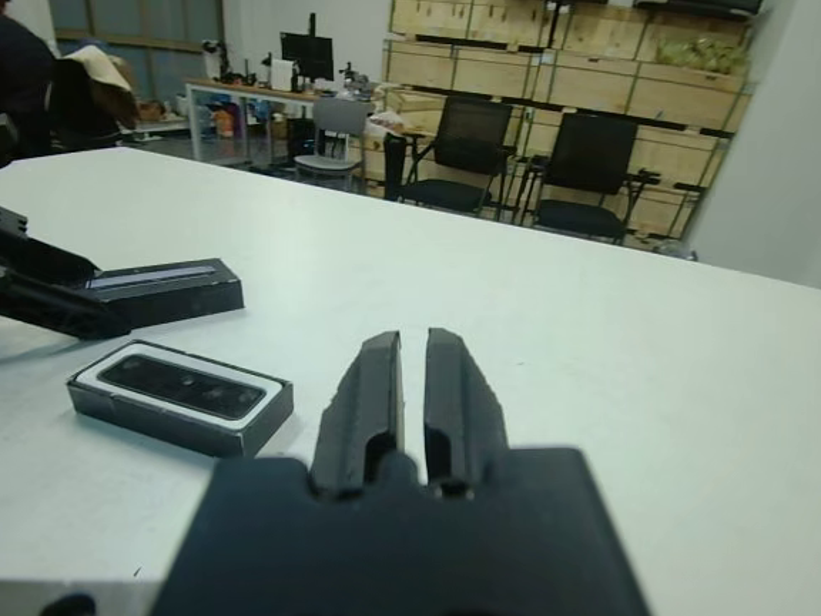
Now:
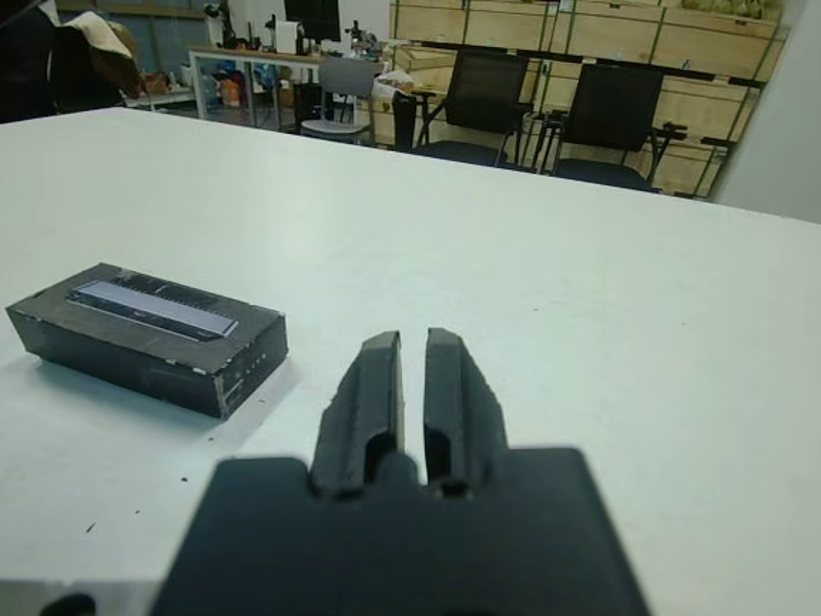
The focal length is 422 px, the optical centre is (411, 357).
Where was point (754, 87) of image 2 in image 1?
[724, 138]
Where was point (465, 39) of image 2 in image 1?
[453, 85]
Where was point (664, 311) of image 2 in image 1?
[631, 366]
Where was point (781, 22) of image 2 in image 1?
[748, 77]
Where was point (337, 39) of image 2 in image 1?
[330, 78]
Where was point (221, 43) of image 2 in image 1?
[218, 78]
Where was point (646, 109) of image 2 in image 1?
[622, 156]
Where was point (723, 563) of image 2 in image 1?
[674, 604]
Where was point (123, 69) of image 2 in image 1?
[121, 101]
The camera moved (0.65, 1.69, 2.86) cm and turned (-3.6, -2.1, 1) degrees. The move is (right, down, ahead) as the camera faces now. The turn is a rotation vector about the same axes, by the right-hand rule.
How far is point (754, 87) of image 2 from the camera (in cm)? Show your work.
Same point in image 1: (724, 138)
Lens distortion: too large to triangulate
Depth by eye ~ 223.3 cm
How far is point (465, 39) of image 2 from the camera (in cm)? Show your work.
Same point in image 1: (453, 85)
Lens distortion: small
Without the rotation = (453, 85) rotated by (3.6, 2.1, -1) degrees = (466, 44)
Disparity in y = 44 - 39 = 5 px, too small to triangulate
Depth by eye ~ 279.6 cm
